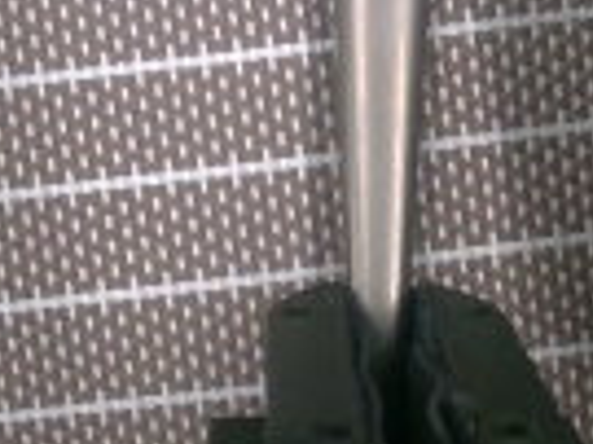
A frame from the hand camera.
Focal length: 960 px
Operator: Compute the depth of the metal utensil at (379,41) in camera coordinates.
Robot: 10 centimeters
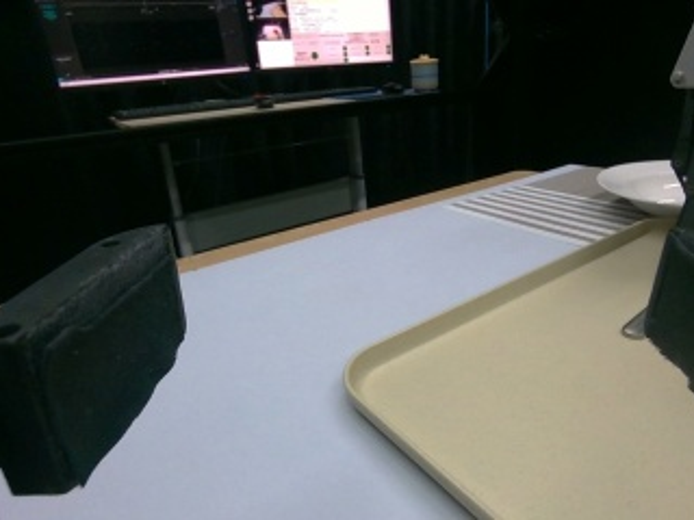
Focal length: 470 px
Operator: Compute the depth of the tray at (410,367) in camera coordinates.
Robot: 28 centimeters
